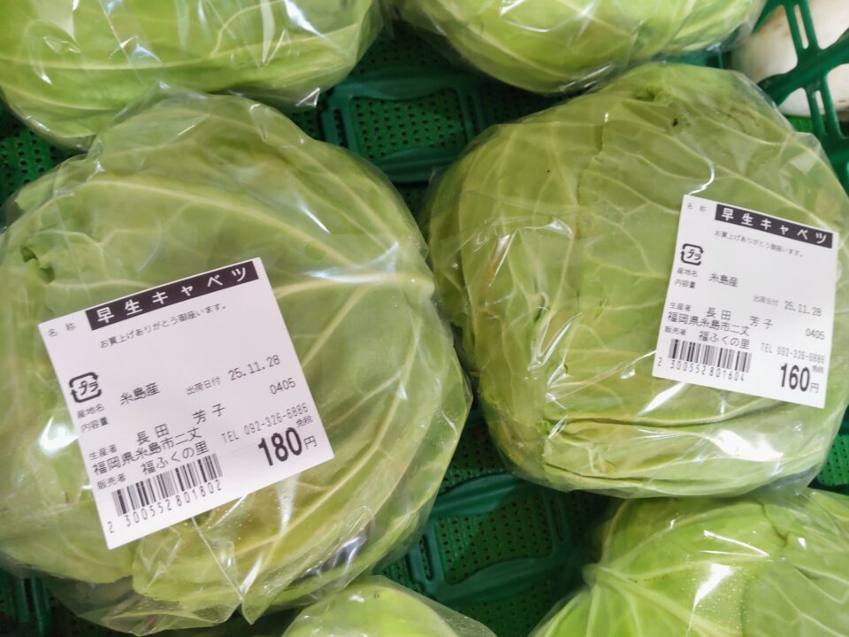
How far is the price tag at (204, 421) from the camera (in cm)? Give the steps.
Edge pixels: (77, 444), (302, 368)
Actual span ≈ 5.7 cm
Apparent span = √((302 - 77)² + (444 - 368)²) = 237 px
Focal length ≈ 590 px
Depth = focal length × actual span / apparent span = 590 × 5.7 / 237 = 14.2 cm
